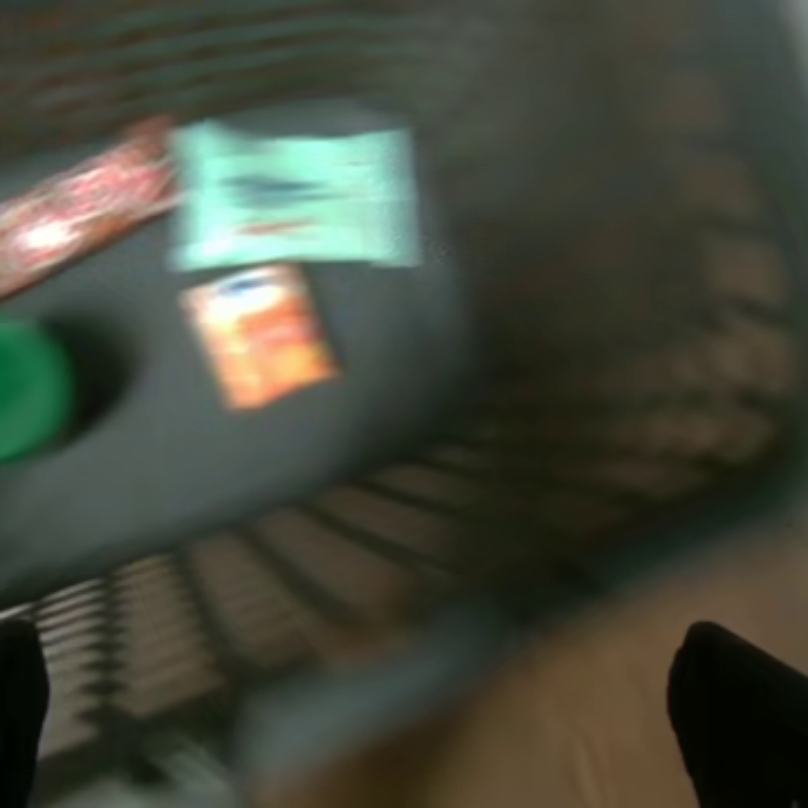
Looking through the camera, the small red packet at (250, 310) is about 429 mm away.
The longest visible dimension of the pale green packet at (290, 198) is 139 mm.
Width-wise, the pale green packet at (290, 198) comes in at 73 mm.
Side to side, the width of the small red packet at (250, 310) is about 67 mm.
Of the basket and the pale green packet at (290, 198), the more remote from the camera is the pale green packet.
